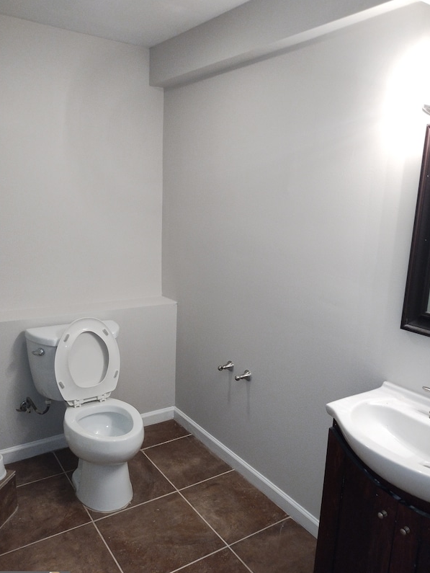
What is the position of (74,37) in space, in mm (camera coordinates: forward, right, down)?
(2579, -780, -1384)

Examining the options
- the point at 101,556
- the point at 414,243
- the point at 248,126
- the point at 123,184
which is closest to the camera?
the point at 414,243

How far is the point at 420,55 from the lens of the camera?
5.11 ft

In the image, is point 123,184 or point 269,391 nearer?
point 269,391

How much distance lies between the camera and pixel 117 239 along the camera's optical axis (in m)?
2.93

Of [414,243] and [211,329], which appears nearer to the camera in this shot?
[414,243]

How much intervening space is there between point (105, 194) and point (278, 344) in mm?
1424

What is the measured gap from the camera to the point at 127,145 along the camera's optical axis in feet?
9.43

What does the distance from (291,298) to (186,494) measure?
45.7 inches

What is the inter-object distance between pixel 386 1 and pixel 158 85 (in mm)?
1623

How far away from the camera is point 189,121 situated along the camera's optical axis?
9.03ft

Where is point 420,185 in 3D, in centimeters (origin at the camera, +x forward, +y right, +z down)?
(156, 69, -34)

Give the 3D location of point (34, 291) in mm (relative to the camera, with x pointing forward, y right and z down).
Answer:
(2652, -1040, 30)

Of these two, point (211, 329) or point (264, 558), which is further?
point (211, 329)

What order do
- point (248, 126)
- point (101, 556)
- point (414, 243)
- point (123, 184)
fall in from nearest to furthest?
point (414, 243) → point (101, 556) → point (248, 126) → point (123, 184)

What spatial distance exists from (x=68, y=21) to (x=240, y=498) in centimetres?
262

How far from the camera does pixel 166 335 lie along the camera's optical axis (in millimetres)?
3038

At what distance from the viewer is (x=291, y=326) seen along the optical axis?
2.16m

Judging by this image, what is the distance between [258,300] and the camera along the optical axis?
7.67ft

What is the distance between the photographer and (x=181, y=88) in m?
2.79

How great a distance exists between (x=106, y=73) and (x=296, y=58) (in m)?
1.24

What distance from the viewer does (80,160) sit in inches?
107

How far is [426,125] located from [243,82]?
107 cm
